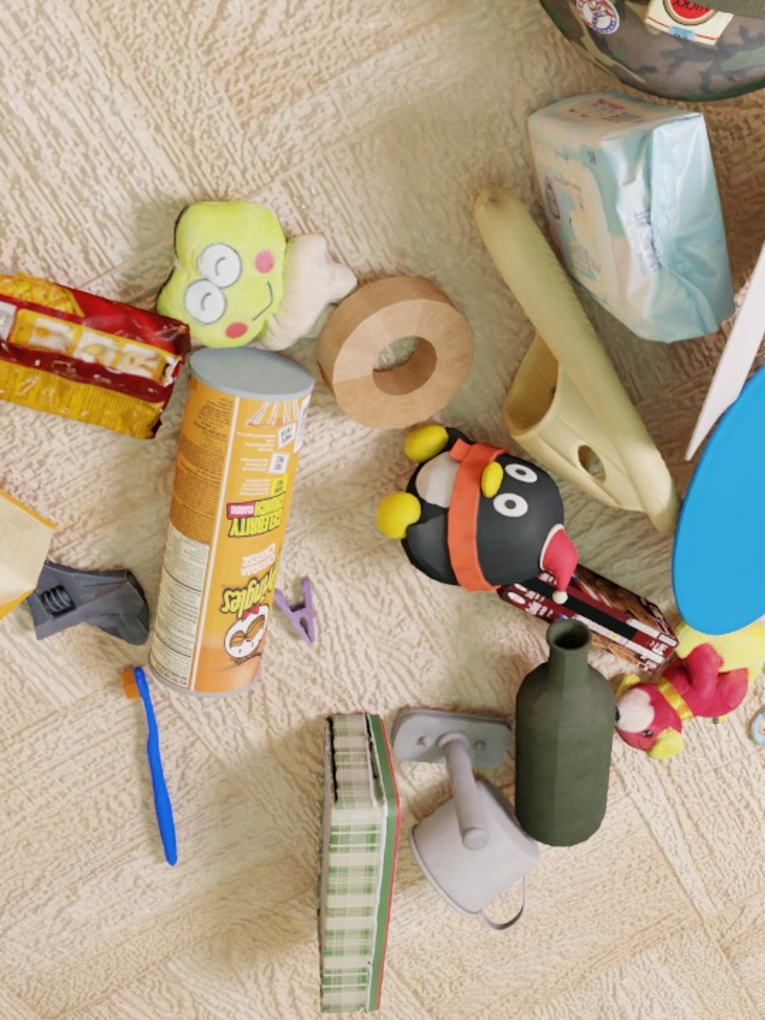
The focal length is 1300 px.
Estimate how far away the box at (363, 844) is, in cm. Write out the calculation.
Edges: (365, 714), (352, 1012)
Real span parallel to the image plane ≈ 22.0 cm
Apparent span = √((365 − 352)² + (1012 − 714)²) = 298 px
Distance from the camera = focal length × real span ÷ apparent span = 1300 × 22.0 ÷ 298 = 96.0 cm
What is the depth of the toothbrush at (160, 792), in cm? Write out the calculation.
Edges: (129, 668), (176, 864)
Real span parallel to the image plane ≈ 14.6 cm
Apparent span = √((176 − 129)² + (864 − 668)²) = 202 px
Distance from the camera = focal length × real span ÷ apparent span = 1300 × 14.6 ÷ 202 = 94.0 cm
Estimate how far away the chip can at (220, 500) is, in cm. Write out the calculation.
Edges: (255, 349), (204, 696)
Real span parallel to the image plane ≈ 22.2 cm
Apparent span = √((255 − 204)² + (696 − 349)²) = 351 px
Distance from the camera = focal length × real span ÷ apparent span = 1300 × 22.2 ÷ 351 = 82.2 cm
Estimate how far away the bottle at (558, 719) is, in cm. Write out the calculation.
Edges: (564, 620), (564, 846)
Real span parallel to the image plane ≈ 16.4 cm
Apparent span = 846 − 620 = 226 px
Distance from the camera = focal length × real span ÷ apparent span = 1300 × 16.4 ÷ 226 = 94.3 cm
